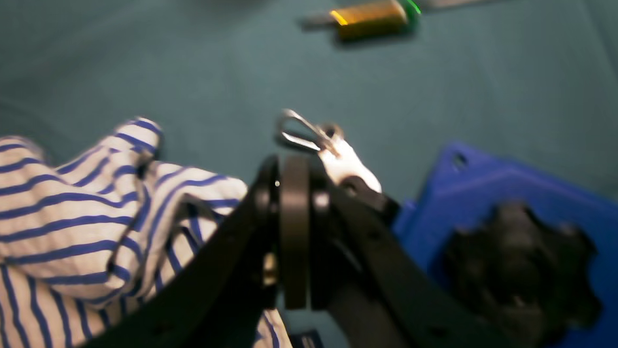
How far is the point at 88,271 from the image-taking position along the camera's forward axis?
0.205 m

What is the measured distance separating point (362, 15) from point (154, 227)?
0.182 meters

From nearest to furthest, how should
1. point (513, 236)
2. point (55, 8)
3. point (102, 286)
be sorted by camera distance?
1. point (513, 236)
2. point (102, 286)
3. point (55, 8)

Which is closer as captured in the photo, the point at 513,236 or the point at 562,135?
the point at 513,236

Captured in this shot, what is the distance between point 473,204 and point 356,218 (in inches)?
4.63

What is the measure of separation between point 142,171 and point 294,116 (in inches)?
4.48

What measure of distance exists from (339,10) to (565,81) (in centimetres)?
14.0

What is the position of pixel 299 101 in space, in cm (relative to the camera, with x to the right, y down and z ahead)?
(-0.6, -4.8, 24.1)

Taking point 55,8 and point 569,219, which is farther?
point 55,8

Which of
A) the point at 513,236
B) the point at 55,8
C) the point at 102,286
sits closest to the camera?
the point at 513,236

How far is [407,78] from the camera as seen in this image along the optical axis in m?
0.228

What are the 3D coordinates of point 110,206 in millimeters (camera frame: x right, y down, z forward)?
(-126, 21, 224)

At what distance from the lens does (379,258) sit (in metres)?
0.074

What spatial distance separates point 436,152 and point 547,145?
60mm

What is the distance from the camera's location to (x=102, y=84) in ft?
0.888

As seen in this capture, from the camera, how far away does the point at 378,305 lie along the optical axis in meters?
0.067

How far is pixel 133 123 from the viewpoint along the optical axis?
254 mm

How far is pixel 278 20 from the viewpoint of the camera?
9.79 inches

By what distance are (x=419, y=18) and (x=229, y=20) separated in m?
0.127

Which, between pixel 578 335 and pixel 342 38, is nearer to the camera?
pixel 578 335

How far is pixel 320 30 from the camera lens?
242 millimetres

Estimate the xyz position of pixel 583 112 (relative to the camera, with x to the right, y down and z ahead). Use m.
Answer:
(0.155, -0.034, 0.207)

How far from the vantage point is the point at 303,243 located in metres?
0.091
